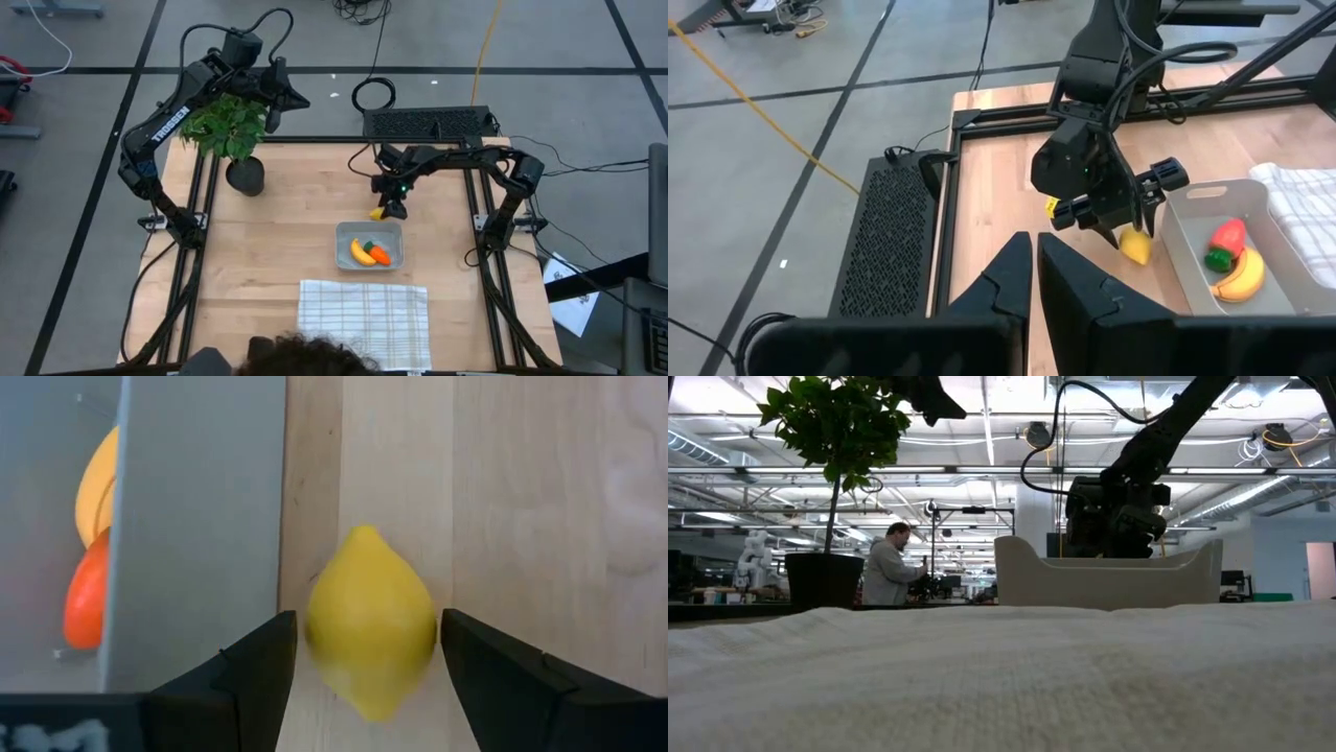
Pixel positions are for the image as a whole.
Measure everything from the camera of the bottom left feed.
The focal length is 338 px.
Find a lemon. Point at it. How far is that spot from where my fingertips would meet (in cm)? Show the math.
Where the fingertips would meet: at (368, 623), depth ≈ 10.9 cm
Lemon: at (370, 622), depth ≈ 9.6 cm
Ahead = object depth − fingertip depth = 9.6 − 10.9 = -1.3 cm
Right of the fingertips ≈ -0.1 cm
Down from the fingertips ≈ -0.3 cm
Straight-line distance = √(ahead² + right² + down²) = √((-1.3)² + (-0.1)² + (-0.3)²) = 1.3 cm
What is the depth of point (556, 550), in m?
0.112
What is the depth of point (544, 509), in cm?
11.4
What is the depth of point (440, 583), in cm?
12.5
